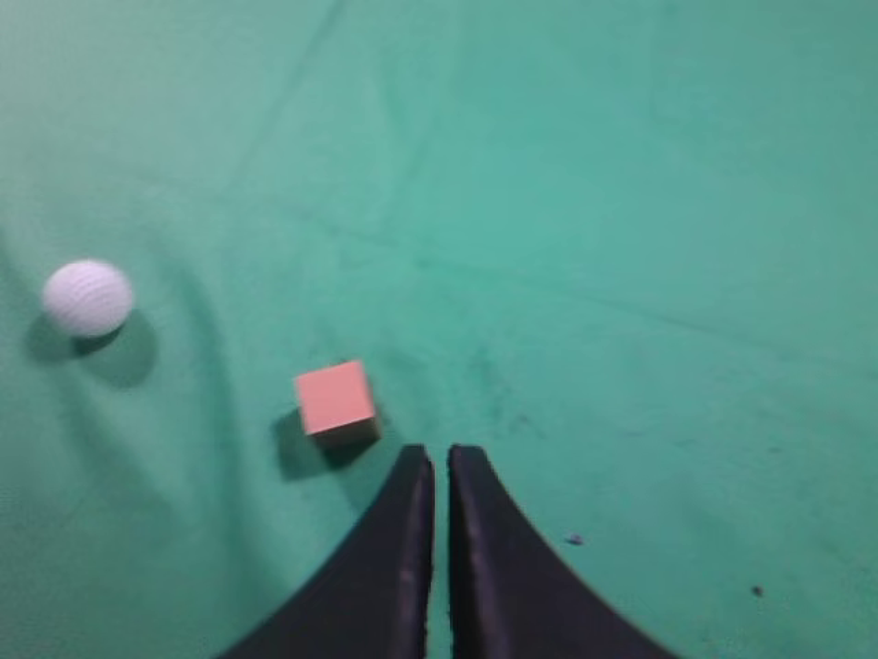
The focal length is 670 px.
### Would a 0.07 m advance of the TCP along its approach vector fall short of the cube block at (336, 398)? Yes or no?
Yes

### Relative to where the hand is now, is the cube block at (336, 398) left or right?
left

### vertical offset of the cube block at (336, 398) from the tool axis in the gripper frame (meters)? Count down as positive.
0.095

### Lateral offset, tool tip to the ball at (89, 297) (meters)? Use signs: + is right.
-0.167

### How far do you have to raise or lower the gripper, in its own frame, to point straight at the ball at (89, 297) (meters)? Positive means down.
0.062

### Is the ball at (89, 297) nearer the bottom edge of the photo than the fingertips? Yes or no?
No

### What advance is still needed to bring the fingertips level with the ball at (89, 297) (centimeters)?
21.1

